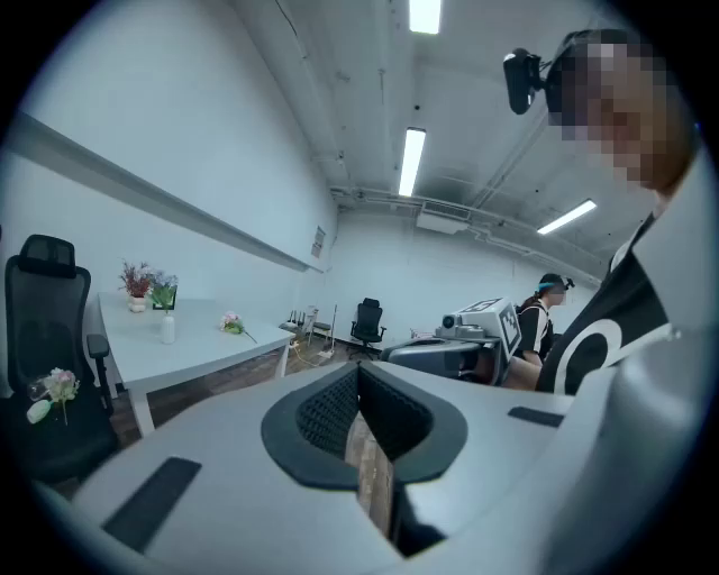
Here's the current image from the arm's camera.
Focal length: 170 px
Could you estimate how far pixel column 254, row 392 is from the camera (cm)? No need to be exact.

6 cm

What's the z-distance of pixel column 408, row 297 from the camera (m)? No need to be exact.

3.36 m

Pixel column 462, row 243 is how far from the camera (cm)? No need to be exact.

335 cm

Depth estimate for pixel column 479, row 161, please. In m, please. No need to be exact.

1.80 m

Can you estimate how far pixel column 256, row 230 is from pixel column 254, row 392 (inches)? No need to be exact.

76 in

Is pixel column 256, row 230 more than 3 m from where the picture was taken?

nope

